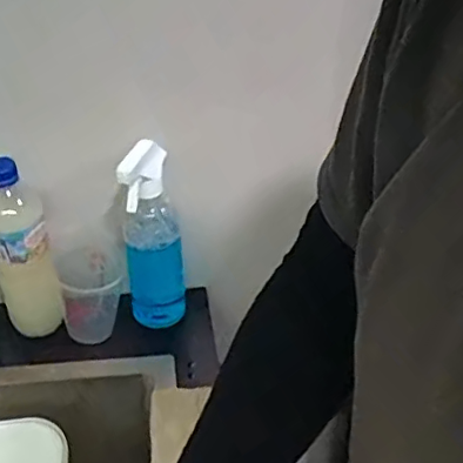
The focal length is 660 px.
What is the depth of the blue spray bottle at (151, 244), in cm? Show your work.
Edge pixels: (138, 140), (164, 328)
Actual span ~ 21.0 cm
Apparent span = sqrt((164 - 138)**2 + (328 - 140)**2) = 190 px
Depth = focal length * actual span / apparent span = 660 * 21.0 / 190 = 72.9 cm
